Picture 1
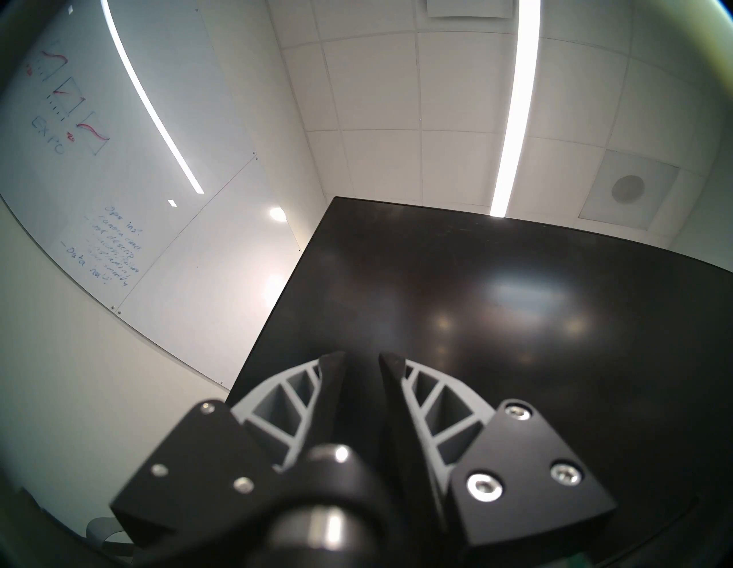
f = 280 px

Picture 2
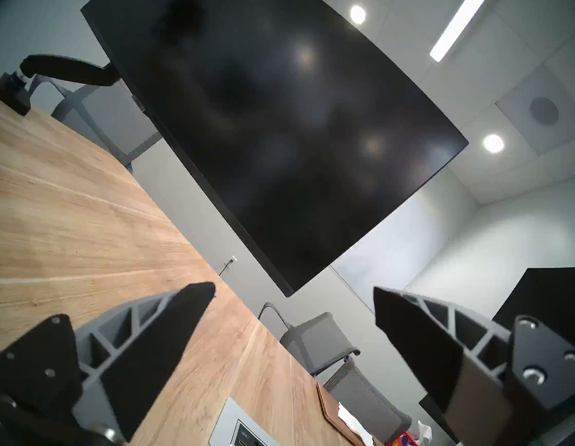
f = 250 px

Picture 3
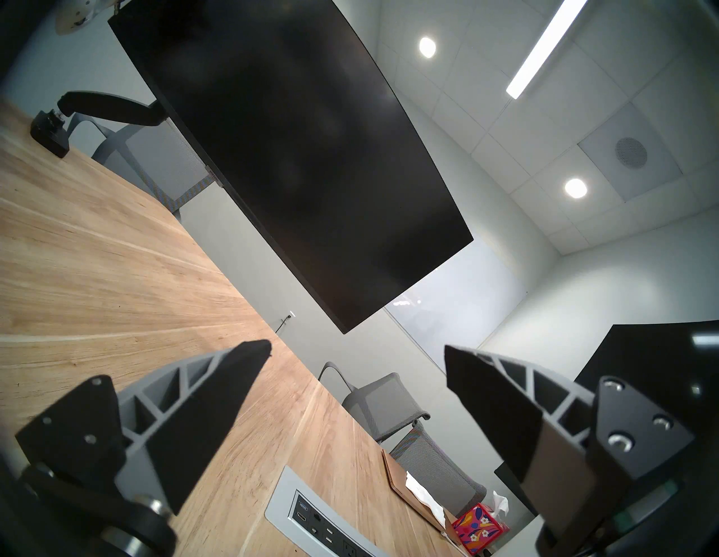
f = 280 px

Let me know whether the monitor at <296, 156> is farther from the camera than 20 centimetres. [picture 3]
Yes.
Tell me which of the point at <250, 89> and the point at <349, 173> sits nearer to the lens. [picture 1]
The point at <250, 89>, it seems.
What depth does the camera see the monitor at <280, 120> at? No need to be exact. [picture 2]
About 37 centimetres from the camera.
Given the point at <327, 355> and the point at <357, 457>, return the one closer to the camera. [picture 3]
Looks like the point at <357, 457>.
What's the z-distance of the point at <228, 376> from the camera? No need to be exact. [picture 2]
It's about 43 centimetres away.
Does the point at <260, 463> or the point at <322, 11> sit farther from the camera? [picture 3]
It would be the point at <322, 11>.
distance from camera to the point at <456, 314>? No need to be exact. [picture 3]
Estimated at 263 centimetres.
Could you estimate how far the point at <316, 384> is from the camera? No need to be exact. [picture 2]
Maybe 81 centimetres.
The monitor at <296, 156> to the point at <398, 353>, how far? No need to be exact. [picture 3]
I'd say 245 centimetres.
